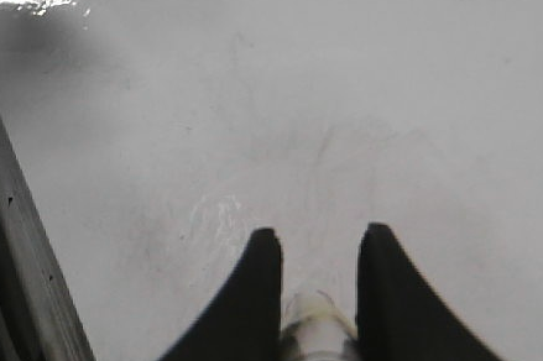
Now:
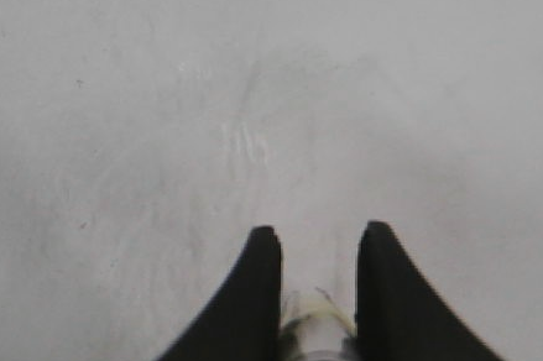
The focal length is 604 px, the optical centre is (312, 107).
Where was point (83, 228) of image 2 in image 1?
[182, 239]
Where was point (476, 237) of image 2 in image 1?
[496, 269]
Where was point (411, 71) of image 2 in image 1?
[452, 143]
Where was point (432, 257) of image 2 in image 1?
[461, 281]
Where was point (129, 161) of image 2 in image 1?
[223, 191]
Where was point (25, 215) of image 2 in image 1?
[134, 226]
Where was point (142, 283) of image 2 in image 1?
hidden
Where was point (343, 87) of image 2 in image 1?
[399, 150]
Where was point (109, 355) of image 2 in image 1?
hidden
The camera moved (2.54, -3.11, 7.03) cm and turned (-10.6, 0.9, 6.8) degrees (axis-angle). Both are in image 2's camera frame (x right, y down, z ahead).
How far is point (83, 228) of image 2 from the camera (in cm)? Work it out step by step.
Match in image 1: (182, 239)
Lens distortion: small
With the camera's turn undone = (182, 239) rotated by (10.6, -0.9, -6.8) degrees = (185, 140)
Parallax in x = 185 - 83 = 102 px
Pixels from centre = 185 - 312 = -127 px
Depth = (focal length * move right - pixels from centre * move ahead) / parallax = (604 * 2.54 - (-127) * 7.03) / 102 = (1534.16 - (-892.81)) / 102 = 2426.97 / 102 = 23.8 cm
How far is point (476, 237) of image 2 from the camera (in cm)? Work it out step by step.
Match in image 1: (496, 269)
Lens distortion: small
With the camera's turn undone = (496, 269) rotated by (10.6, -0.9, -6.8) degrees = (491, 132)
Parallax in y = 132 - 237 = -105 px
Pixels from centre = 132 - 107 = 25 px
Depth = (focal length * move down - pixels from centre * move ahead) / parallax = (604 * (-3.11) - 25 * 7.03) / (-105) = (-1878.44 - 175.75) / (-105) = -2054.19 / (-105) = 19.6 cm
